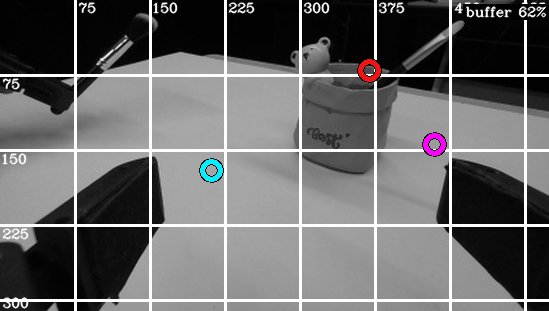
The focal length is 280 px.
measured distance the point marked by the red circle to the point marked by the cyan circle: 17.1 cm
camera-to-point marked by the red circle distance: 25.6 cm
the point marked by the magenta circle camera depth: 28.9 cm
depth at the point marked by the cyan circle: 25.8 cm
